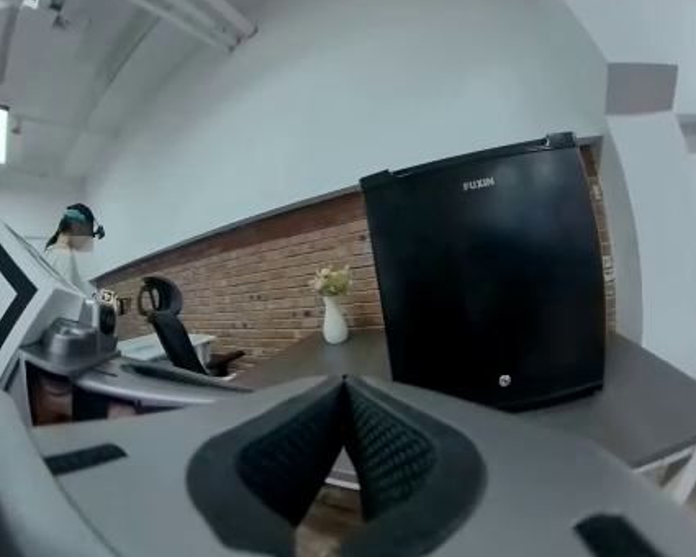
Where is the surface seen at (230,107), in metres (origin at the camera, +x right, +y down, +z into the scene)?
(-0.805, -1.145, 1.350)

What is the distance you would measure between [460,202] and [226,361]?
4.916ft

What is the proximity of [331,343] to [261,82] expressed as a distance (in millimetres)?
1594

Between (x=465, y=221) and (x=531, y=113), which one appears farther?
(x=531, y=113)

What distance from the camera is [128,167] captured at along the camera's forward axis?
1996 millimetres

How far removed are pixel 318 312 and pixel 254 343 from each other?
57.3 centimetres

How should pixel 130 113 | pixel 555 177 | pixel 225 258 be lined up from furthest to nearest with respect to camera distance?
pixel 130 113 → pixel 225 258 → pixel 555 177

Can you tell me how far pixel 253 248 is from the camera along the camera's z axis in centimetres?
152.8

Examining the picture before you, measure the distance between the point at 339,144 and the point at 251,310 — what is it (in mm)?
1162

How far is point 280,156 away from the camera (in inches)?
48.53

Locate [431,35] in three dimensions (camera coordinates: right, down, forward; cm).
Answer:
(41.7, -117.5, 84.7)

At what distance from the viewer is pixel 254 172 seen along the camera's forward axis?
131.0 cm

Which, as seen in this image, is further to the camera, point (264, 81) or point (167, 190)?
point (167, 190)

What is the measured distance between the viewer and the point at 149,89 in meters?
1.69

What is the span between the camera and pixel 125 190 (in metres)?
2.04

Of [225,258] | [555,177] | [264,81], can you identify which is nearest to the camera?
[555,177]

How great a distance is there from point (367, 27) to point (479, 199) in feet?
4.42

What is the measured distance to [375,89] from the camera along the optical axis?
0.99 m

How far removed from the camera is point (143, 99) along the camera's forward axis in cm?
178.3

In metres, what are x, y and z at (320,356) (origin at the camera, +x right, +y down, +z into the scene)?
(-0.108, 0.305, 0.952)

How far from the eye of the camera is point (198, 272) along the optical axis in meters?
1.78

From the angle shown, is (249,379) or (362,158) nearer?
(249,379)

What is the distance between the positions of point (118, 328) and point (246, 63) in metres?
3.53
